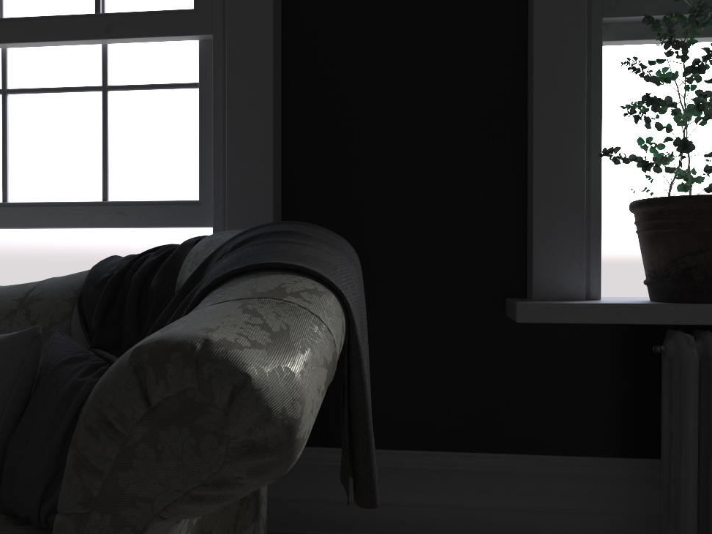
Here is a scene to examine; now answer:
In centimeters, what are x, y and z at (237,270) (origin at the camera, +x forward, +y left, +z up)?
(119, 22, -1)

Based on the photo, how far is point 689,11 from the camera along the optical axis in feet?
6.61

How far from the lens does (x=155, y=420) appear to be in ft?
2.74

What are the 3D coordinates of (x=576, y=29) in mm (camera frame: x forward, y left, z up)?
(2265, -766, 824)

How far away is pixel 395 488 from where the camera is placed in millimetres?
2456

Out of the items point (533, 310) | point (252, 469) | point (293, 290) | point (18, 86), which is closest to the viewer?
point (252, 469)

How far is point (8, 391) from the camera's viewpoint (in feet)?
5.08

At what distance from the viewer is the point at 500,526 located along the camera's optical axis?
239cm

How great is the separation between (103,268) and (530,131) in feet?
5.02

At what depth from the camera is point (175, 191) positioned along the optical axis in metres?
2.55

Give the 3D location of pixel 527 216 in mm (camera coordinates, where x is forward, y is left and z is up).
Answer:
(2421, -637, 186)

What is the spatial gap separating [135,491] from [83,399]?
73 cm

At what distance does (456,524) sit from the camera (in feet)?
7.90

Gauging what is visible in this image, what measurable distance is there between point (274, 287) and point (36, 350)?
2.75 ft

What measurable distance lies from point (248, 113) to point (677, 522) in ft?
6.64

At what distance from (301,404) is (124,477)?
0.25 m

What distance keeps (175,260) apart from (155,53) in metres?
1.15

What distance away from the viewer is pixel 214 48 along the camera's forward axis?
244 cm

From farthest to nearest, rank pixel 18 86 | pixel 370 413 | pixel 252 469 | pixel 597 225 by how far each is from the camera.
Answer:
pixel 18 86 > pixel 597 225 > pixel 370 413 > pixel 252 469

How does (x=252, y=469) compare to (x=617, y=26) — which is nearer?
(x=252, y=469)

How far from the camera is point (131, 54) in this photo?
2566 mm

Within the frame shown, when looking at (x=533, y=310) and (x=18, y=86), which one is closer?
(x=533, y=310)

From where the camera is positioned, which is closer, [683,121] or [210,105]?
[683,121]
